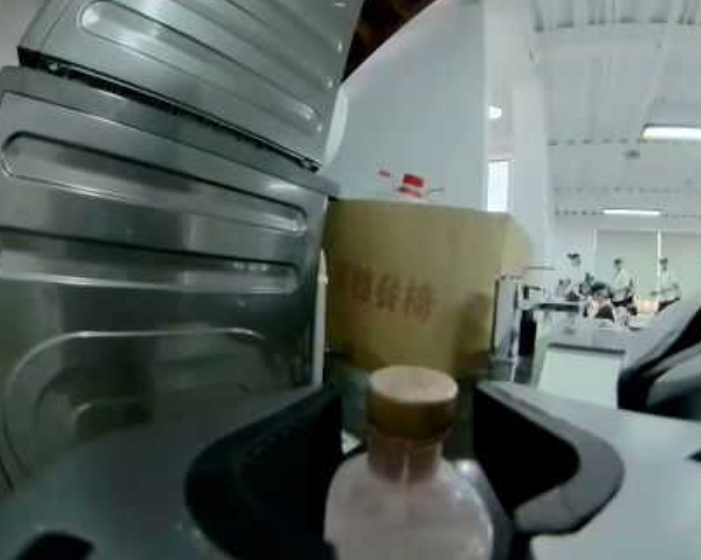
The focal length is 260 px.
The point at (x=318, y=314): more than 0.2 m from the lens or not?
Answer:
Yes
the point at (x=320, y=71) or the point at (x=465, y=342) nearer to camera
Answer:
The point at (x=320, y=71)
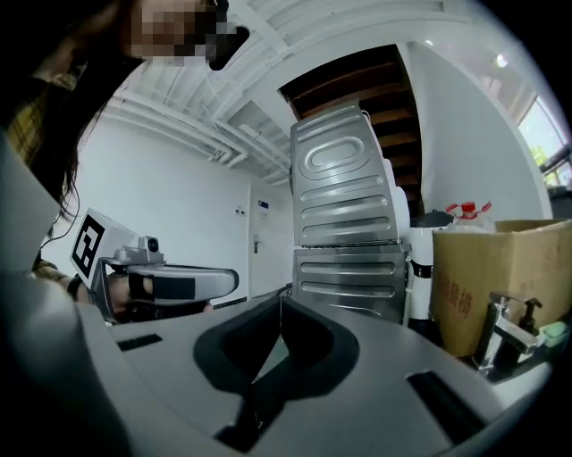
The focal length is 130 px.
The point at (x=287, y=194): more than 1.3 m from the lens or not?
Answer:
Yes
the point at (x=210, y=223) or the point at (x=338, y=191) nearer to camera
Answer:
The point at (x=338, y=191)
